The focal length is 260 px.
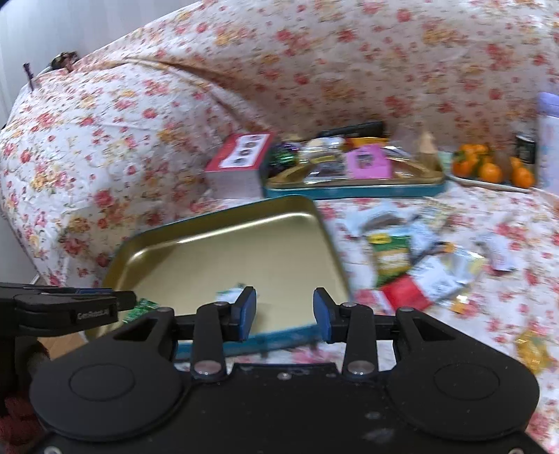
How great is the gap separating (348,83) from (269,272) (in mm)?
368

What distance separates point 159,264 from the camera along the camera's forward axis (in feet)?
1.165

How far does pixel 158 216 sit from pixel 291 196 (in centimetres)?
23.0

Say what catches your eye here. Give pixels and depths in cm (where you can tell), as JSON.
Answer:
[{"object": "green-and-white snack packet", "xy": [229, 295]}, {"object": "green wrapped candy", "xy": [142, 307]}, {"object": "pale bottle", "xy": [548, 139]}, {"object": "red-topped box", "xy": [240, 164], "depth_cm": 43.0}]

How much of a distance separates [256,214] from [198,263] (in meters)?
0.111

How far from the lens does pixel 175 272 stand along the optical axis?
337mm

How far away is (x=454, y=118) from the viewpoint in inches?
15.98

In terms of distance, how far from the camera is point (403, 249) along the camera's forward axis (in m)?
0.262

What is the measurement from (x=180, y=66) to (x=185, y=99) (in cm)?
10.3

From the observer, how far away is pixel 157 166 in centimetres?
37.9

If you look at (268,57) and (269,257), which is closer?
(269,257)

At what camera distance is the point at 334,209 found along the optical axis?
372 mm

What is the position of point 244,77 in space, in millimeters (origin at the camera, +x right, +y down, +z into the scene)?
(-83, -302, 454)

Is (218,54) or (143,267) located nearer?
(143,267)

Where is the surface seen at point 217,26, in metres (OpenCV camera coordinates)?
(-0.136, -0.397, 0.384)

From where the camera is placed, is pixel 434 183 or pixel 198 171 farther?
pixel 198 171

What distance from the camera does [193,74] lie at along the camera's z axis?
45.8cm

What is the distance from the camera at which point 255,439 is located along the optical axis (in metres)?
0.036
